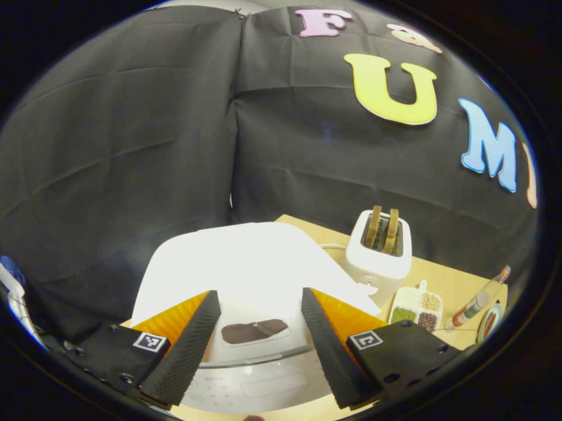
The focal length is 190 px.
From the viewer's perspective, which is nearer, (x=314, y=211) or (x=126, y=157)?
(x=126, y=157)

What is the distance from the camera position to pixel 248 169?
0.818m

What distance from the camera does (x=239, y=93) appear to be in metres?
0.669

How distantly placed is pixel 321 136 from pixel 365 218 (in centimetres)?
37.4

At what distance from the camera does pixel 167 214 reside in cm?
64.2

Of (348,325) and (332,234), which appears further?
(332,234)

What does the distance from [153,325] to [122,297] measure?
0.871 metres

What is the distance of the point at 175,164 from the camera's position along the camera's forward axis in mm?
605

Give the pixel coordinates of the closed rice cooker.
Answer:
[245,275]

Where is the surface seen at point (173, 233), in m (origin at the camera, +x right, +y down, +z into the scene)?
(-0.450, 0.111, 0.686)

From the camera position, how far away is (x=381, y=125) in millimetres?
496

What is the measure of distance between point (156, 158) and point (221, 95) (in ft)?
1.375

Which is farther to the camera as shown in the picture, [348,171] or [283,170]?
[283,170]

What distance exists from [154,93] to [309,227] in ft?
2.751

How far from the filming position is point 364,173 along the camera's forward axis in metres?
0.593

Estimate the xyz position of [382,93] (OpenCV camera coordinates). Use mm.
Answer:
(363, -447, 440)

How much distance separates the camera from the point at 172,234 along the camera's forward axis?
0.682 metres

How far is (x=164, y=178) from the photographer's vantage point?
1.928 feet
